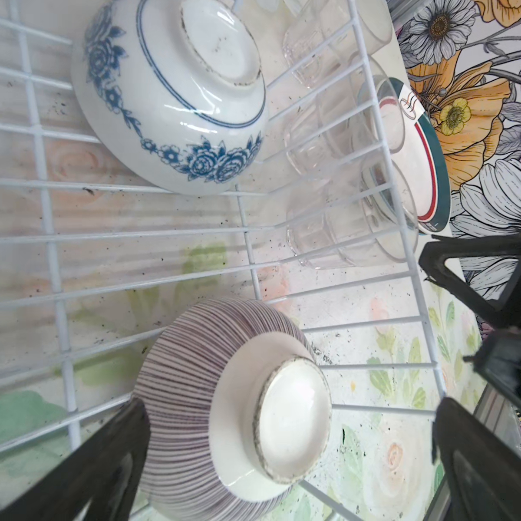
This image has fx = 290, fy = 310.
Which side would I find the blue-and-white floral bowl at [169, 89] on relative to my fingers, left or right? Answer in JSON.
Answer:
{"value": "left"}
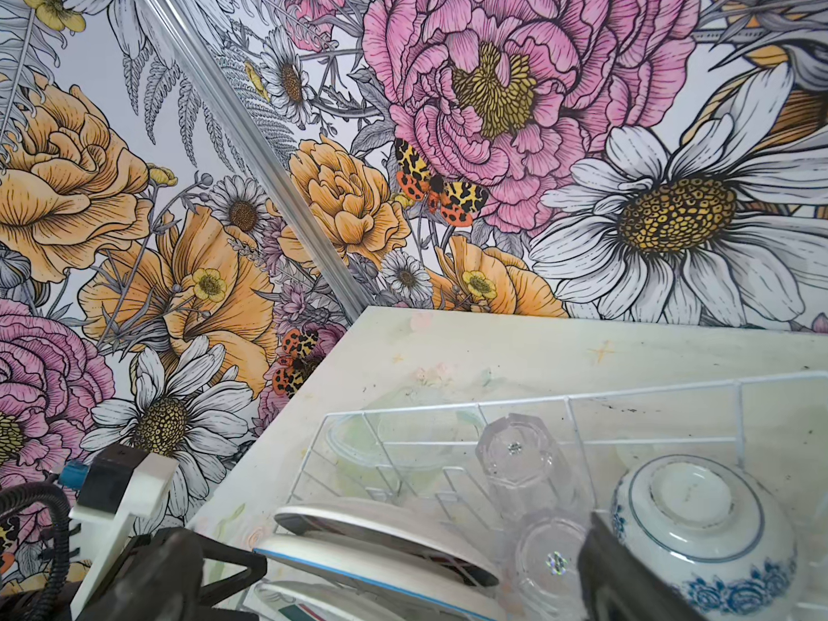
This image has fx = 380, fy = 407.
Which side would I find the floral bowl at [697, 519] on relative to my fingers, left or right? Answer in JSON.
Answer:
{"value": "right"}
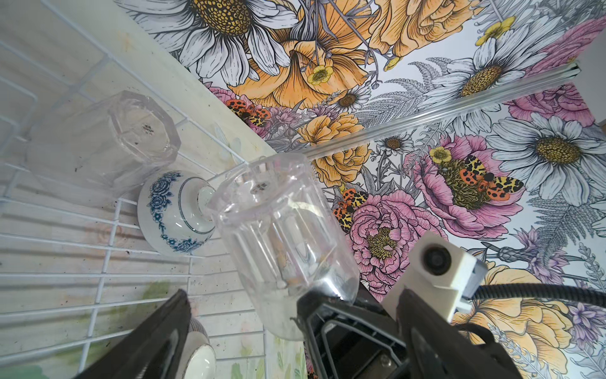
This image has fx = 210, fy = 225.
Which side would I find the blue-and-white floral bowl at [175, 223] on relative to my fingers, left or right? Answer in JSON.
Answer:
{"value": "left"}
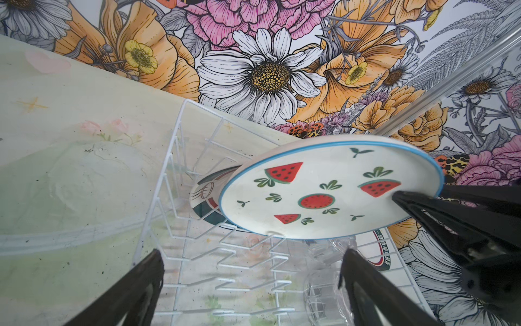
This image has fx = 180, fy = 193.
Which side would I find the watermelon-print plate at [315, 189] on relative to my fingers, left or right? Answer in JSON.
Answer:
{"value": "right"}
